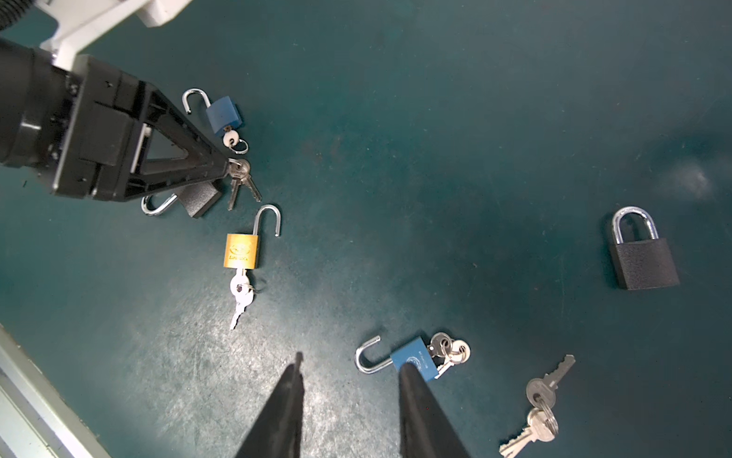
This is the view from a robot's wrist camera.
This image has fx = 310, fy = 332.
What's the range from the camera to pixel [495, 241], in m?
I'd say 0.235 metres.
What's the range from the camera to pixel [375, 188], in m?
I'd say 0.247 metres.
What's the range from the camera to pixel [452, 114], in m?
I'd say 0.250 metres.
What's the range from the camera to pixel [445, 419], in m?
I'd say 0.074 metres.
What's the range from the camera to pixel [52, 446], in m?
I'd say 0.239 metres.
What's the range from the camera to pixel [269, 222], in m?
I'd say 0.249 metres.
